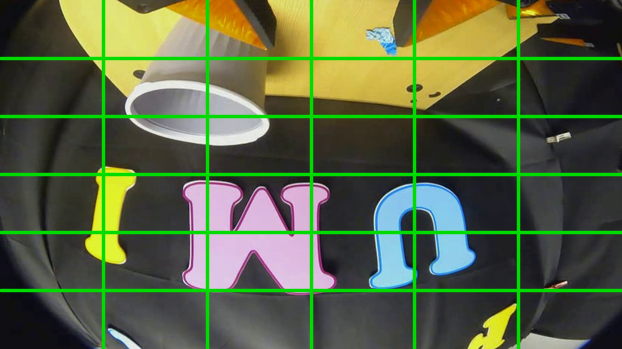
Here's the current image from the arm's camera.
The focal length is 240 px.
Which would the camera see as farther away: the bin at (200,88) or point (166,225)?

Point (166,225)

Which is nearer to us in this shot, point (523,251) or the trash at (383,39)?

The trash at (383,39)

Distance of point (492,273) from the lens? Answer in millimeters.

534 millimetres

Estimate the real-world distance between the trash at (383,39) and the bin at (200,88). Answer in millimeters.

372 millimetres

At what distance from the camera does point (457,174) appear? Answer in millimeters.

627 millimetres

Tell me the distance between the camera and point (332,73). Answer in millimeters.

563 millimetres

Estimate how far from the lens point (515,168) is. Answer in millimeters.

601 millimetres

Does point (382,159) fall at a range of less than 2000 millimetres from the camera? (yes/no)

Yes

